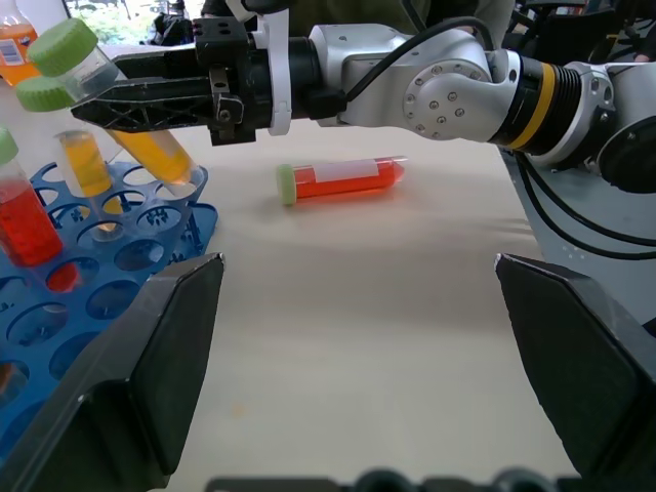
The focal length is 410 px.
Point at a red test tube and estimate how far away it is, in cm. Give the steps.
Pixel: (365, 174)
Edge pixels: (278, 185), (402, 175)
Apparent span = √((402 − 278)² + (185 − 175)²) = 124 px
Physical span ≈ 11.2 cm
Depth = focal length × physical span / apparent span = 410 × 11.2 / 124 = 37.0 cm
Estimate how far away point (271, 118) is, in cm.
24.6
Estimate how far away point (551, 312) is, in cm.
7.7
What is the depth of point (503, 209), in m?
0.344
